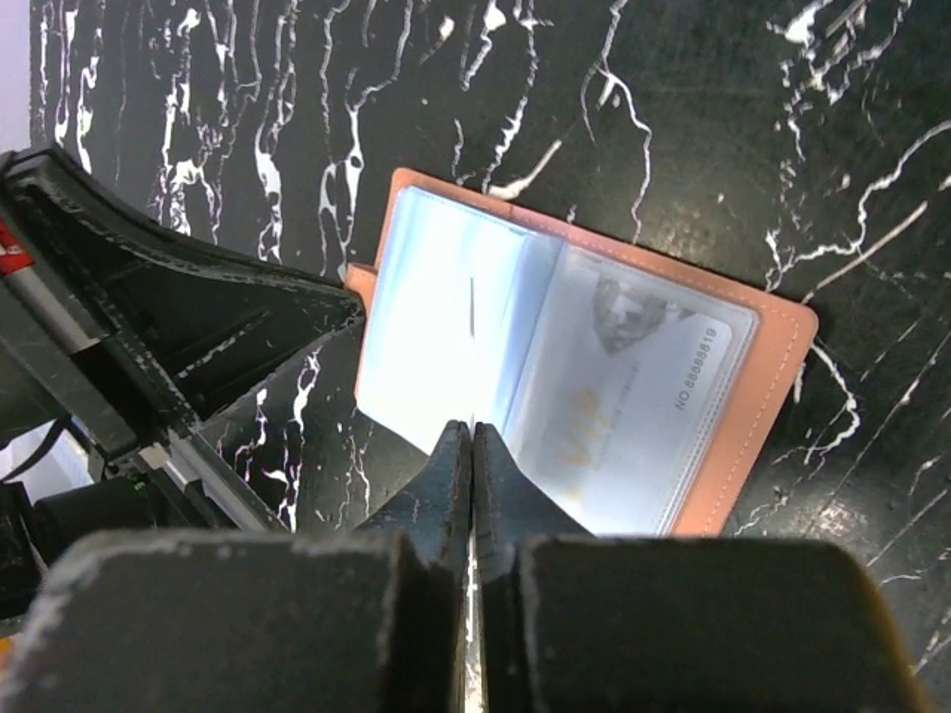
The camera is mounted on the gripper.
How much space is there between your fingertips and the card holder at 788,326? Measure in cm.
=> About 8.6 centimeters from the card holder at 788,326.
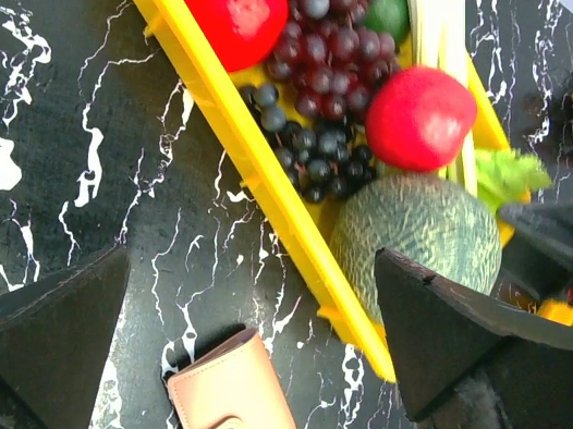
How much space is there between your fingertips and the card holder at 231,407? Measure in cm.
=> About 18.9 centimeters from the card holder at 231,407.
